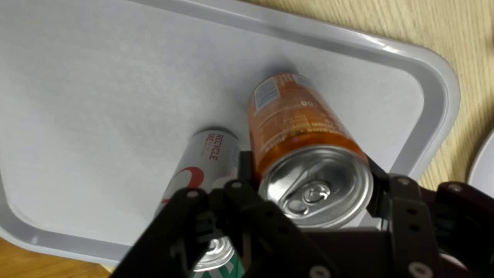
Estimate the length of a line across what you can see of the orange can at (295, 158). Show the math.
Real size: about 5.3 cm
Edge pixels: (259, 185), (342, 124)
Size in the image = sqrt((342 - 259)^2 + (185 - 124)^2) = 103 px
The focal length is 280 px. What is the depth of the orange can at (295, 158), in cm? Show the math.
Depth = focal length * real size / size in the image = 280 * 5.3 / 103 = 14.4 cm
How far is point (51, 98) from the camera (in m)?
0.247
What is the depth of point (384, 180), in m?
0.131
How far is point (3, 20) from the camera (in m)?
0.218
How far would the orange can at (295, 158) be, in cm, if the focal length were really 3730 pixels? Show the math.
Depth = focal length * real size / size in the image = 3730 * 5.3 / 103 = 191.9 cm
